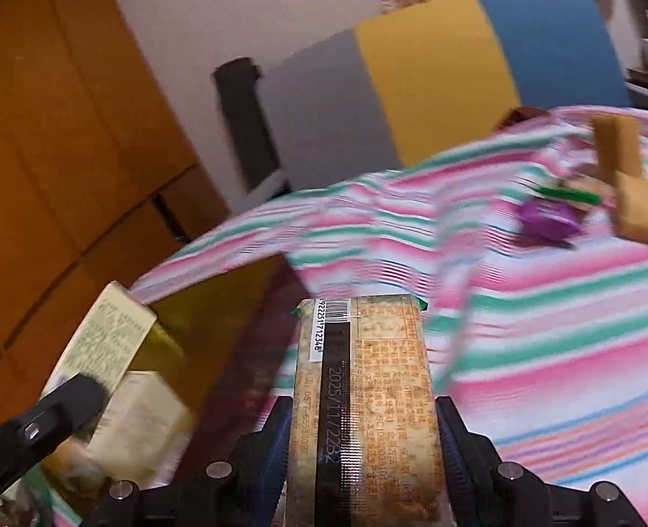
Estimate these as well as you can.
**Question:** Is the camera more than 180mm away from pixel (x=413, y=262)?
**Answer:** yes

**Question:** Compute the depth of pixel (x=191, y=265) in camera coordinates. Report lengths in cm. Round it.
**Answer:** approx. 63cm

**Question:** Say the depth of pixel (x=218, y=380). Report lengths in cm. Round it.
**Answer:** approx. 20cm

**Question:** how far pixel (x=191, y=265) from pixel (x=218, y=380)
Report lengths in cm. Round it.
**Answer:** approx. 48cm

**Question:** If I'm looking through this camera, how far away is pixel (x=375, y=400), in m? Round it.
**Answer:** approx. 0.10m

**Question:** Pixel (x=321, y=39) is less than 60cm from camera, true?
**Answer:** no

